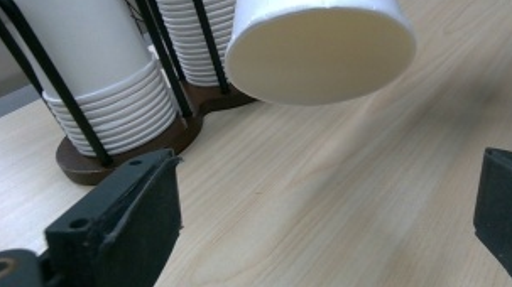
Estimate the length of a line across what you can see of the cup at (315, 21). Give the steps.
Actual size ≈ 6.3 cm
Edges: (235, 21), (406, 21)
Apparent size = 406 − 235 = 171 px
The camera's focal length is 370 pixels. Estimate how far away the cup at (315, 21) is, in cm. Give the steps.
Depth = focal length × actual size / apparent size = 370 × 6.3 / 171 = 13.6 cm
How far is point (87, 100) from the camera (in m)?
0.218
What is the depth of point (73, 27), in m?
0.203
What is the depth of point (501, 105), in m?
0.237
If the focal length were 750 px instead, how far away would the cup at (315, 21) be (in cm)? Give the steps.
Depth = focal length × actual size / apparent size = 750 × 6.3 / 171 = 27.6 cm
